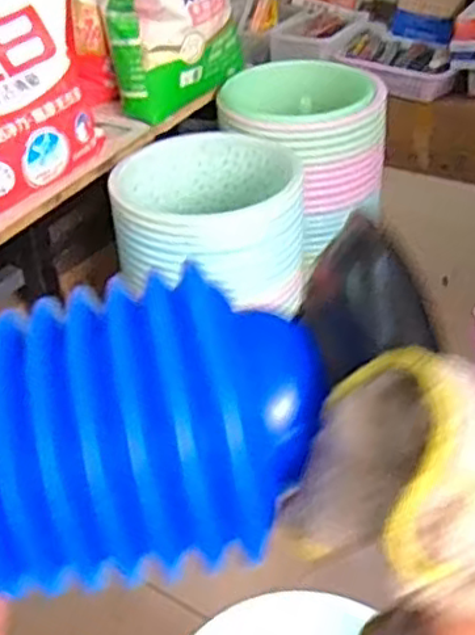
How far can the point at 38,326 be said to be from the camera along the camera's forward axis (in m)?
0.293

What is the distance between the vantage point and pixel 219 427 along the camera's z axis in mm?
267

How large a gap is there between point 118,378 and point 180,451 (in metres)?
0.033

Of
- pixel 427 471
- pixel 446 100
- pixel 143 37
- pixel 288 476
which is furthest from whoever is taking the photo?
pixel 446 100

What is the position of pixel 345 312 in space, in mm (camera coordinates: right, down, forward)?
(43, -2, 307)

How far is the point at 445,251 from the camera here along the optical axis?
5.347 ft

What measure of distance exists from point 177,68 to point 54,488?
95.0cm

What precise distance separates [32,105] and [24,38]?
0.284ft

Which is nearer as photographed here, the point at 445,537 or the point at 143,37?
the point at 445,537

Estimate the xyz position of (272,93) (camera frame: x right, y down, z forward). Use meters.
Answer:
(0.056, -0.363, 1.227)

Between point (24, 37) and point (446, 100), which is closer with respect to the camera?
point (24, 37)

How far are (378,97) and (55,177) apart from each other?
517 mm

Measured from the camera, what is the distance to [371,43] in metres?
1.897

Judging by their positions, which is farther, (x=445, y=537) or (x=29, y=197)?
(x=29, y=197)

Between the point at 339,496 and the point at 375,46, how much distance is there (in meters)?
1.809

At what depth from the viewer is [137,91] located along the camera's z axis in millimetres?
1110

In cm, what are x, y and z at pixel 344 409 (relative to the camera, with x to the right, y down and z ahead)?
(3.8, 3.3, 27.6)

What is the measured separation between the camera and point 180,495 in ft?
0.869

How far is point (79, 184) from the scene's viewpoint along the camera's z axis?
1032mm

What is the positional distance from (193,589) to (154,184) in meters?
0.584

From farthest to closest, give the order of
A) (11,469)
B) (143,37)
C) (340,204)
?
(340,204) → (143,37) → (11,469)

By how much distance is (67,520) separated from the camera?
0.871 feet

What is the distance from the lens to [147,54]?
1092mm
